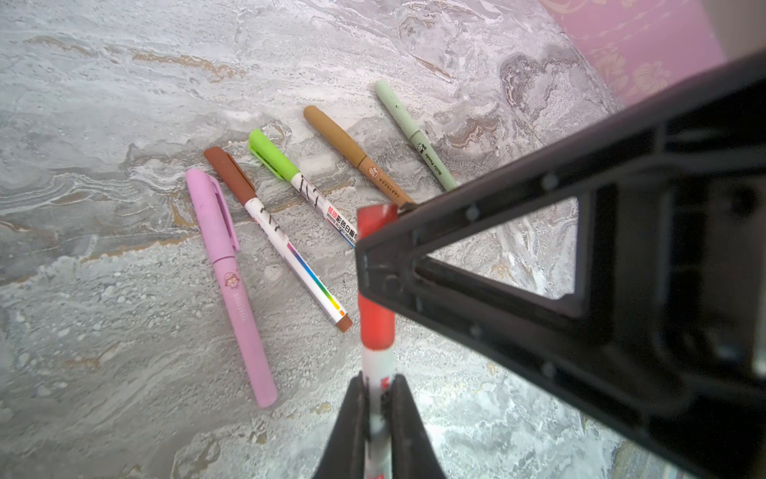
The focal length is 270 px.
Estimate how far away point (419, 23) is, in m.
0.32
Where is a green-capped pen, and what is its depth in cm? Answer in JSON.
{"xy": [264, 150], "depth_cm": 18.8}
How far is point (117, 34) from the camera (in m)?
0.19
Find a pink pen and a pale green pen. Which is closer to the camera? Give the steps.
Pink pen: pixel (214, 216), depth ≈ 16.2 cm
Pale green pen: pixel (416, 137), depth ≈ 24.1 cm
Compare the depths: 16.2 < 24.1
Closer: pink pen
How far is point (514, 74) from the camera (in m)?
0.35
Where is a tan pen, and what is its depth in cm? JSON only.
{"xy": [336, 135], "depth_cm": 21.1}
